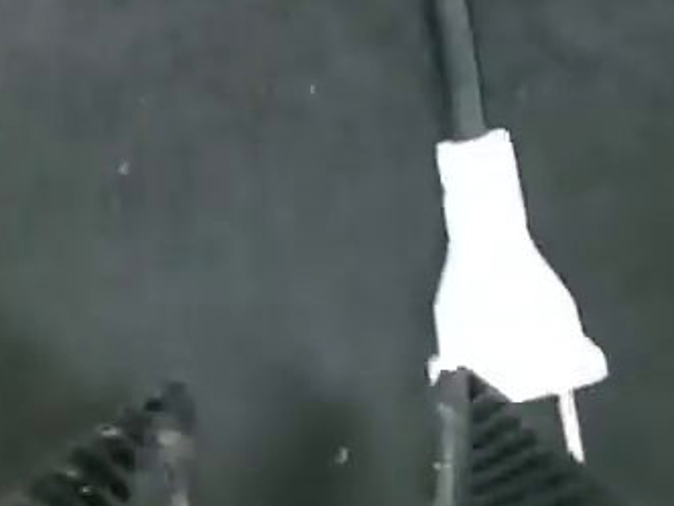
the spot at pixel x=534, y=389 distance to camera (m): 0.162
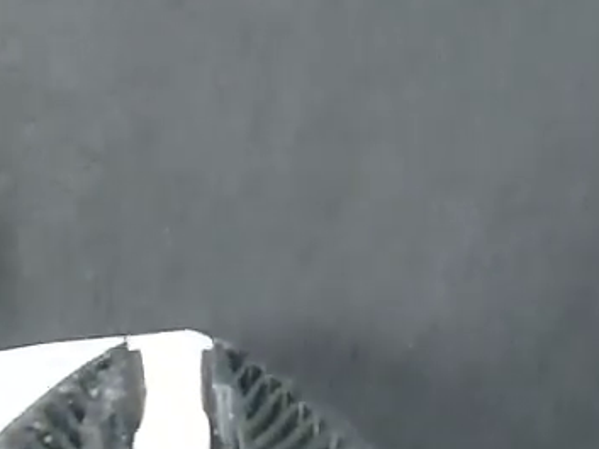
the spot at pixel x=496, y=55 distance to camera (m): 0.163
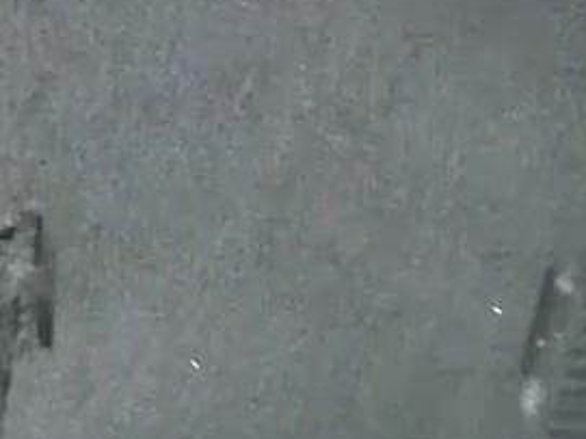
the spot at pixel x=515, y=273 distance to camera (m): 0.261
